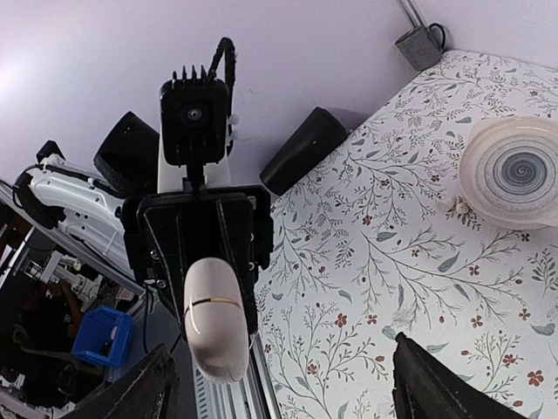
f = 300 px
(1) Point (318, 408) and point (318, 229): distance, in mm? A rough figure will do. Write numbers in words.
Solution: Two hundred ninety-eight millimetres.
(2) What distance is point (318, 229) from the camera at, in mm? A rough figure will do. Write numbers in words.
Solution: Five hundred twenty millimetres.
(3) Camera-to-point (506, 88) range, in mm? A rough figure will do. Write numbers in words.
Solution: Three hundred ninety-seven millimetres.
